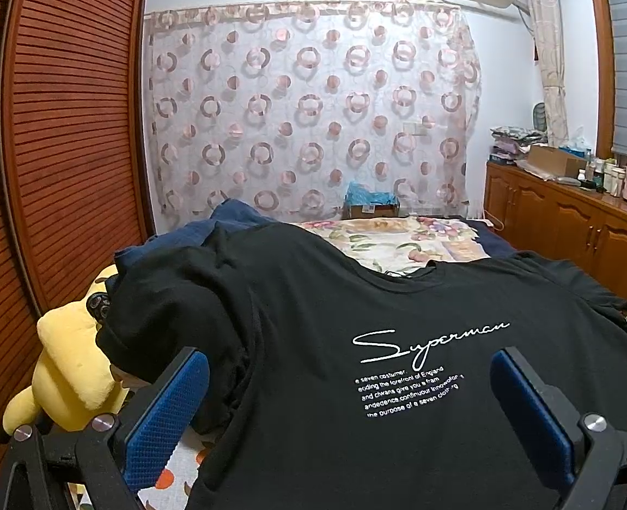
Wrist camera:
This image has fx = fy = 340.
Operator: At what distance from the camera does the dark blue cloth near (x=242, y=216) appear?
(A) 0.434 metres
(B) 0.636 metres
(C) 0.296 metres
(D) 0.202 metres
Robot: A
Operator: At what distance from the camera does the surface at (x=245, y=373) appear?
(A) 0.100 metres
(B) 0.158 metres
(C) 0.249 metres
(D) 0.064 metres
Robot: C
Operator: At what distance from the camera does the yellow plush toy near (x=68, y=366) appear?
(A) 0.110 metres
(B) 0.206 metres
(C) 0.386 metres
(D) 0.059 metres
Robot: C
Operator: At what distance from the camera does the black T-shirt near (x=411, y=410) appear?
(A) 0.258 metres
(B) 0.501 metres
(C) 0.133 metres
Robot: A
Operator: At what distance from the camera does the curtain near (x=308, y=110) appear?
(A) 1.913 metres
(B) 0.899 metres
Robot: A
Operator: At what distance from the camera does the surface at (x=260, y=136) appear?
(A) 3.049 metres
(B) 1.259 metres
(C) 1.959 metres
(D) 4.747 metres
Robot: C
